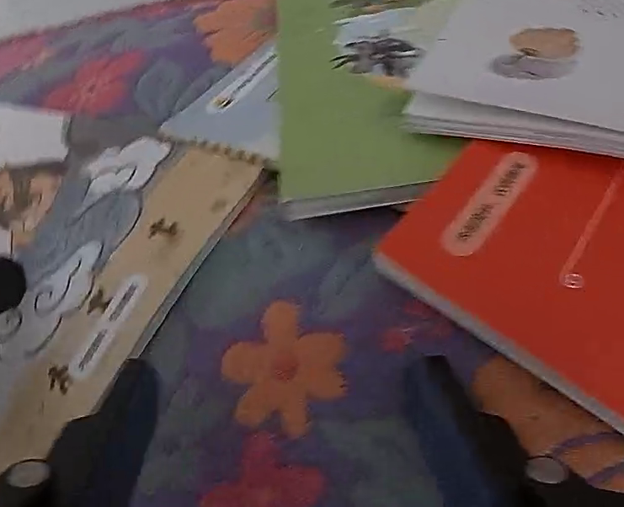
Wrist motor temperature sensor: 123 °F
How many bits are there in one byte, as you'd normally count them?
Eight bits
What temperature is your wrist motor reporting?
My wrist motor is reporting 123 °F.
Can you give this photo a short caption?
Books scattered on a floral cloth
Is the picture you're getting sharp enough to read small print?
No, the image is rather soft and blurry, so small print can't be read clearly.
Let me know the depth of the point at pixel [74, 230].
0.175 m
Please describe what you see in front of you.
Several books with colourful covers, including red, green, white and tan ones, are spread over a purple cloth with a flower pattern. Two dark gripper fingers reach in from the bottom of the view.
